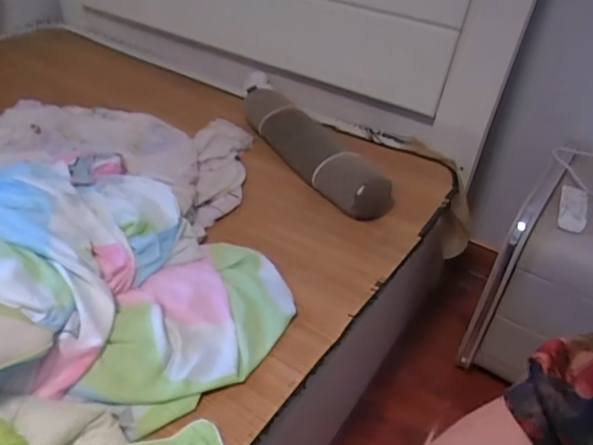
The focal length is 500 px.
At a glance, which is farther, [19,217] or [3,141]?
[3,141]

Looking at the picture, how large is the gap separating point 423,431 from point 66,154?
96.3 cm

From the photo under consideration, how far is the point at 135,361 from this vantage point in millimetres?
661

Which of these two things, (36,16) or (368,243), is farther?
(36,16)

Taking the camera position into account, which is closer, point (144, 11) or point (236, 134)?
point (236, 134)

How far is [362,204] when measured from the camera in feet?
3.25

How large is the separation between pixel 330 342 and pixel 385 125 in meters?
0.65

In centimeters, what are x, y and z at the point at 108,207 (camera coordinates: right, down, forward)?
(-30.8, -2.5, 82.5)

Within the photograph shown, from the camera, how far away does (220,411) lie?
0.65 metres

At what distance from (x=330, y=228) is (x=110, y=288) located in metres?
0.42

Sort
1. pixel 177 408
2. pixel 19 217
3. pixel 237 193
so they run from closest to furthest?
1. pixel 177 408
2. pixel 19 217
3. pixel 237 193

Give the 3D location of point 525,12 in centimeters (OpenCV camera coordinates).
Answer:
(54.2, -49.7, 119.4)

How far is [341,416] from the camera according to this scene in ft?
4.02

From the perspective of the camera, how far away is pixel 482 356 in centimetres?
116.4

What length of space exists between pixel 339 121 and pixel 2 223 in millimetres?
775

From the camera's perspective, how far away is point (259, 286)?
0.82 m

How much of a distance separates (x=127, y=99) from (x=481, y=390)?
3.909 ft

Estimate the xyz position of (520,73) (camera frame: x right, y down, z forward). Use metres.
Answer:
(0.599, -0.398, 1.350)

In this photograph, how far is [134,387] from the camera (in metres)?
0.64

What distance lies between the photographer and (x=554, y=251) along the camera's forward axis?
983mm

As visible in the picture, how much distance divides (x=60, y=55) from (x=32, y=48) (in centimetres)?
10.9

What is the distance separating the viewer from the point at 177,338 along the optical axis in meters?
0.70

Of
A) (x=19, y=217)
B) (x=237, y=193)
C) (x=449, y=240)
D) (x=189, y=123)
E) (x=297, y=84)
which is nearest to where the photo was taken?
(x=19, y=217)
